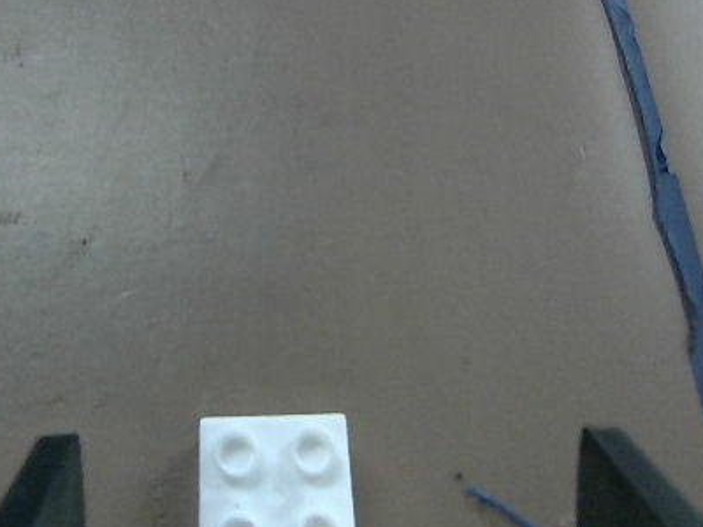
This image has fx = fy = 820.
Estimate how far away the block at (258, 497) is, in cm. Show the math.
Actual size ~ 3.1 cm
Edge pixels: (201, 497), (352, 497)
Size in pixels = 352 - 201 = 151 px
Depth = focal length * actual size / size in pixels = 820 * 3.1 / 151 = 16.8 cm
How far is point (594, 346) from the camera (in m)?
0.206
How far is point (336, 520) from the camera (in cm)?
16.4
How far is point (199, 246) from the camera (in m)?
0.216
